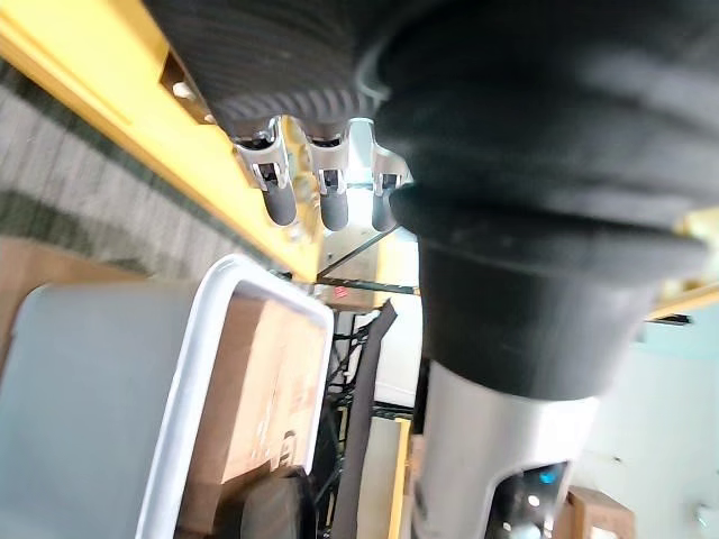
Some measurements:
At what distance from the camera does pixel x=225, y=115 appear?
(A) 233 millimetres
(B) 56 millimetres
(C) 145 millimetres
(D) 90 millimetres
(D)
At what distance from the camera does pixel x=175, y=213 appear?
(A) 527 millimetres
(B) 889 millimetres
(B)
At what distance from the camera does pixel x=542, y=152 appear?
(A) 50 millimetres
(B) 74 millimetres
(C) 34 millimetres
(A)
